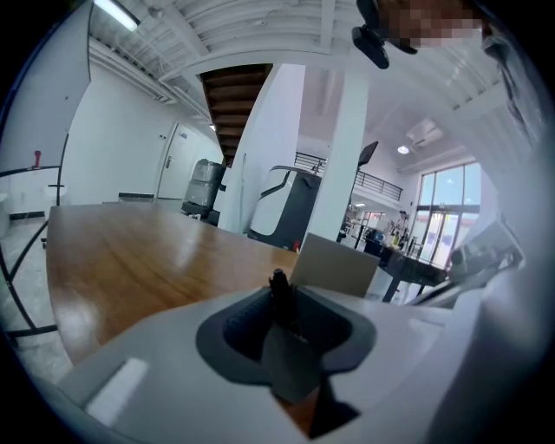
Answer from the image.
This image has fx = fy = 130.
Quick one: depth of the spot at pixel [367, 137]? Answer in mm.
4881 mm from the camera.
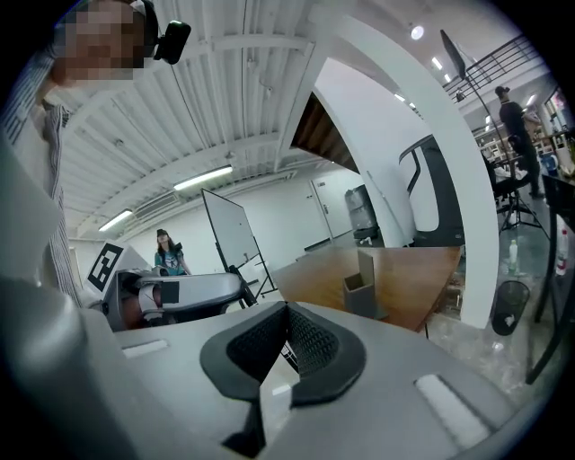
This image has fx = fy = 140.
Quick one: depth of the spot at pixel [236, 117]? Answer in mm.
1594 mm from the camera.
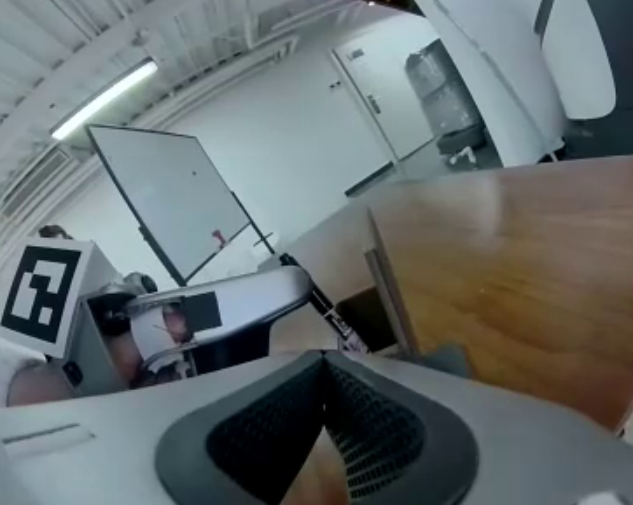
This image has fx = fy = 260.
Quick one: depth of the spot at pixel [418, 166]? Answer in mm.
2874 mm from the camera.
